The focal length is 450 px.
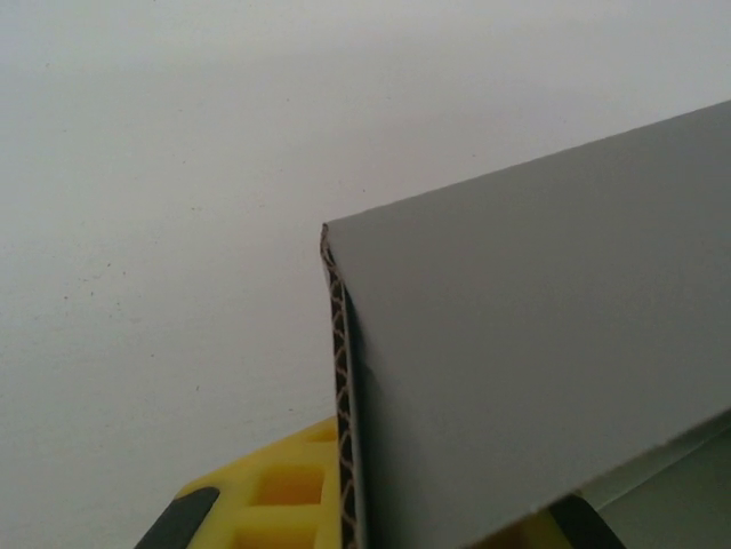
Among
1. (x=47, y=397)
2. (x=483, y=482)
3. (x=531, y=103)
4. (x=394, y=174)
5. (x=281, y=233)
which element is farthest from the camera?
(x=531, y=103)

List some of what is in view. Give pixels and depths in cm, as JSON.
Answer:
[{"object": "paper box", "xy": [537, 343], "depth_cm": 8.5}]

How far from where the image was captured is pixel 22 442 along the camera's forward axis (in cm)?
14.6

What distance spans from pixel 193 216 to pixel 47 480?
106mm

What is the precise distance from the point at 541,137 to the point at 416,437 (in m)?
0.209

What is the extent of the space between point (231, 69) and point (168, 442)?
0.572ft

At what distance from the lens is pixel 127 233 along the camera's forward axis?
0.591ft

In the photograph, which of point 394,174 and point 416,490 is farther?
point 394,174

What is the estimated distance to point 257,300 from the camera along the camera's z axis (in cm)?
17.7

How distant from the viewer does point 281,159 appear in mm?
206

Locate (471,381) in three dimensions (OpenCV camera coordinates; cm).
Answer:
(1.9, 1.9, 8.0)

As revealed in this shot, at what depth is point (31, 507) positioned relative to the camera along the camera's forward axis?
0.140m

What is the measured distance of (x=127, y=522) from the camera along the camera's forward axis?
142mm

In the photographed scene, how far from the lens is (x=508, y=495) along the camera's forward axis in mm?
66

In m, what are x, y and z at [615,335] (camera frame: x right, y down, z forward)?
(0.049, 0.012, 0.086)

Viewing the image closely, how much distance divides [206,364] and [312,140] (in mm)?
113

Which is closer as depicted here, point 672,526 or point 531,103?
point 672,526

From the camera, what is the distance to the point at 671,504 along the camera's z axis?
160 millimetres
